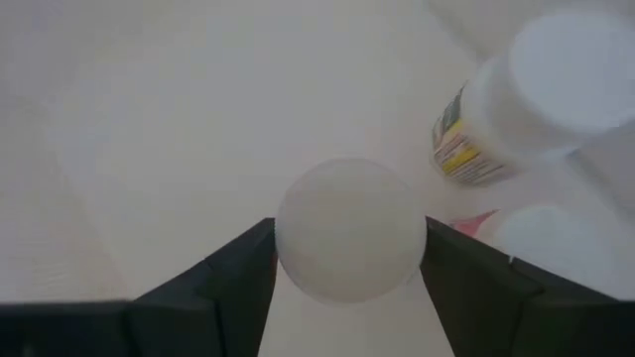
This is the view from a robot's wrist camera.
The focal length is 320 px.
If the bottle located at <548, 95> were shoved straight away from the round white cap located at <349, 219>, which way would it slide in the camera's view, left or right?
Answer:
Right.
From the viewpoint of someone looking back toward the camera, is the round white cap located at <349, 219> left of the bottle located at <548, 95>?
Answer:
No.
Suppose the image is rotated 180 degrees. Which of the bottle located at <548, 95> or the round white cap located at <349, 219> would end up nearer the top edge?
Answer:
The round white cap.
